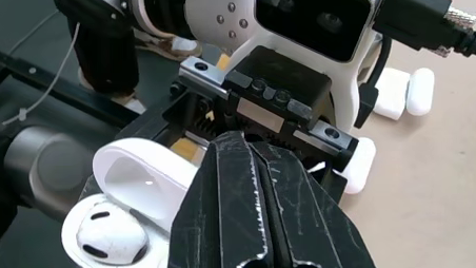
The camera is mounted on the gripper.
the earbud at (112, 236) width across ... 0.019m
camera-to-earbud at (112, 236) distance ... 0.111m
